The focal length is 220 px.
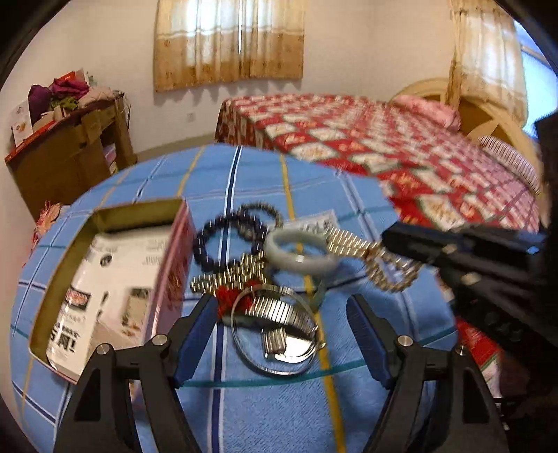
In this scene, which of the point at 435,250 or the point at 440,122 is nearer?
the point at 435,250

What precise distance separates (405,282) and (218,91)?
2.274 meters

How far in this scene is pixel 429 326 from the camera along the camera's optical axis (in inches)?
5.56

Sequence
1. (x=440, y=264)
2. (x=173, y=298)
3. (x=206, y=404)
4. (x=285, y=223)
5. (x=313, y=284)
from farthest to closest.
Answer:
(x=285, y=223) > (x=313, y=284) > (x=173, y=298) > (x=206, y=404) > (x=440, y=264)

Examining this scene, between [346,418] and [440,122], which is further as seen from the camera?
[440,122]

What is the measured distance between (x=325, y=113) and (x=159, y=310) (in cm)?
90.1

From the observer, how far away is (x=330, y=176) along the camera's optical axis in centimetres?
29.1

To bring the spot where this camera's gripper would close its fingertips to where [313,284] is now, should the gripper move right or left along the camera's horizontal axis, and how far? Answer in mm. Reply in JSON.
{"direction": "right", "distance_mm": 29}

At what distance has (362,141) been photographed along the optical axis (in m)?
0.488

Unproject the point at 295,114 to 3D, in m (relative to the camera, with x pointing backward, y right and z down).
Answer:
(-0.698, 0.054, -0.469)

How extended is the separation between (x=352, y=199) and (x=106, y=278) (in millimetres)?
306

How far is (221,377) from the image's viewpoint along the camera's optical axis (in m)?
0.128

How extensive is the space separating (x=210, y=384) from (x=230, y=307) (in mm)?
63

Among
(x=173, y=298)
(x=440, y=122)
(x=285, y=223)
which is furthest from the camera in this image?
(x=440, y=122)

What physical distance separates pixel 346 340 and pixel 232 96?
2.303m

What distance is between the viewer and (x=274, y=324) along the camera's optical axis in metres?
0.148

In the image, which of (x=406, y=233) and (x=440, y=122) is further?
(x=440, y=122)

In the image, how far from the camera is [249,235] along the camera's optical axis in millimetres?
227

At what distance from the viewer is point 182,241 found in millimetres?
186

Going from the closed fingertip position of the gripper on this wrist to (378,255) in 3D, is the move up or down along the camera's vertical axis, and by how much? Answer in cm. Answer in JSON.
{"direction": "up", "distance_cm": 2.5}

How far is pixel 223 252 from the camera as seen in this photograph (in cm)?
21.7

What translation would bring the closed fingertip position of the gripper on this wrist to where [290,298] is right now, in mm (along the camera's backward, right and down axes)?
(-42, 8, 14)

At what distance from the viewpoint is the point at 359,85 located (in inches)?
80.39

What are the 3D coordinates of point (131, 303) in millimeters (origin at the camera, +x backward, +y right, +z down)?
(-163, -144, 61)

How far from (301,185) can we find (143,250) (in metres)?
0.220

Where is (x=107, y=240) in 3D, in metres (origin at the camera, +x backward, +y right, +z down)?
(-0.217, -0.231, 0.000)

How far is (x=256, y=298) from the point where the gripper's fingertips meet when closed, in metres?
0.036
